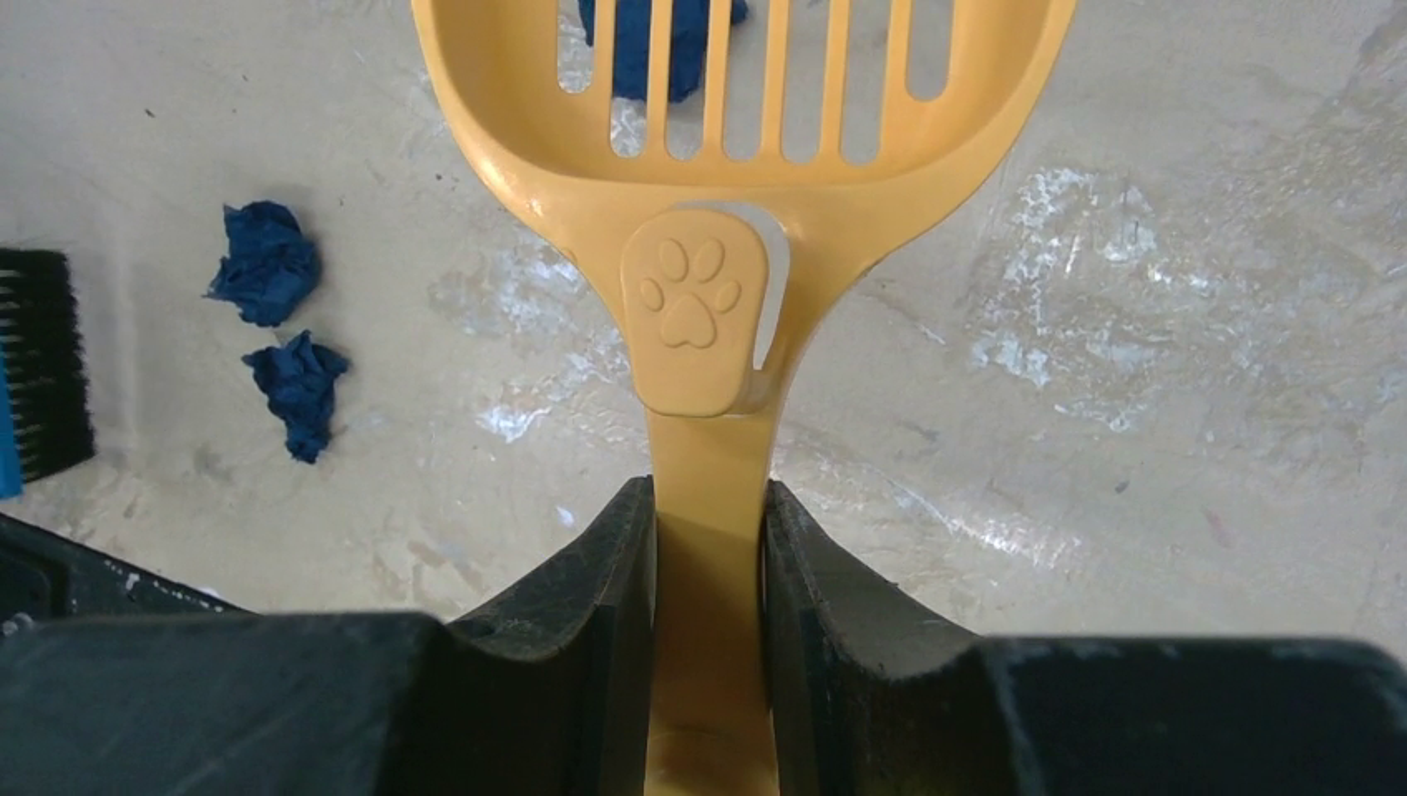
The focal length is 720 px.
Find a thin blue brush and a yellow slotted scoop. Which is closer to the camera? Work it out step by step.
Thin blue brush: pixel (45, 422), depth ≈ 30.9 cm
Yellow slotted scoop: pixel (666, 256), depth ≈ 9.7 cm
Depths: 9.7 < 30.9
Closer: yellow slotted scoop
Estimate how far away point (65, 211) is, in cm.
33.4
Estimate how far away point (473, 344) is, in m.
0.30
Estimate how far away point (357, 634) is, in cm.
3.5
